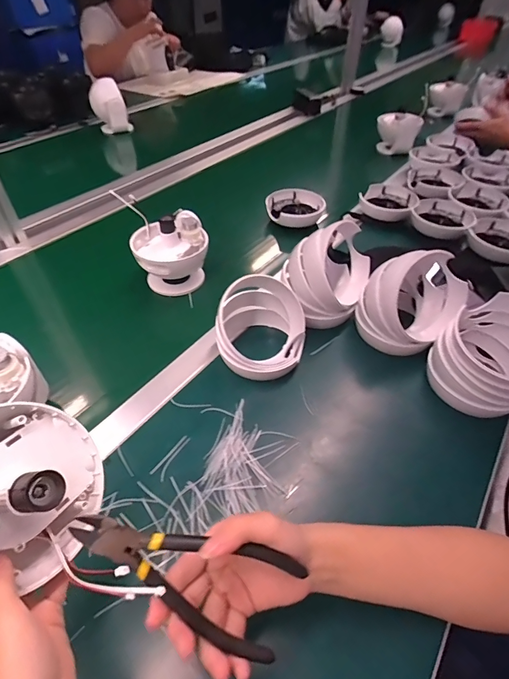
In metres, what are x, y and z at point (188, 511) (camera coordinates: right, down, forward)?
(-0.065, 0.170, 0.372)

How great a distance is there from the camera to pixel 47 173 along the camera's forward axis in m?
1.318

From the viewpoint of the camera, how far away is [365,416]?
17.69 inches

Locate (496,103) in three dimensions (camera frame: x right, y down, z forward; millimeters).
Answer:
(704, -686, 1100)

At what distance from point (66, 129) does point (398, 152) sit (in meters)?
1.037

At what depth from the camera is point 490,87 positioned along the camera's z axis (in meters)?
1.248

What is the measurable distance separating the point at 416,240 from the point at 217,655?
2.437 feet

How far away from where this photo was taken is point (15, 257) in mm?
718

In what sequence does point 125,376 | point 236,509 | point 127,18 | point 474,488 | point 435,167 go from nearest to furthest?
point 236,509 < point 474,488 < point 435,167 < point 125,376 < point 127,18

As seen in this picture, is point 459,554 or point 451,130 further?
point 451,130

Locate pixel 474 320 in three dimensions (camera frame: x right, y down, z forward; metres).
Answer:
(0.286, -0.024, 0.490)

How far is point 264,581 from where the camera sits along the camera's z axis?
282mm

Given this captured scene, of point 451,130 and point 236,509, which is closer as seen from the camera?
point 236,509

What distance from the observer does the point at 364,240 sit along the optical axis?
0.815 metres

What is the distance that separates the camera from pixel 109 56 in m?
1.582

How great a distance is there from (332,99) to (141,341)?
3.812 ft

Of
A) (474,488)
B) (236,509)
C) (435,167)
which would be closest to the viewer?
(236,509)

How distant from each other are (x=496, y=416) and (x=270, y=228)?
1.700ft

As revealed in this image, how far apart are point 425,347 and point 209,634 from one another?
0.396 metres

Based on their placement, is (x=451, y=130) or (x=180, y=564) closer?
(x=180, y=564)

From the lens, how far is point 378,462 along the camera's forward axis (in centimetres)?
43.5

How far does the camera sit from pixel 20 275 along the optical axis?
2.533 ft

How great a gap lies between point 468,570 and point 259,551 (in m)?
0.180
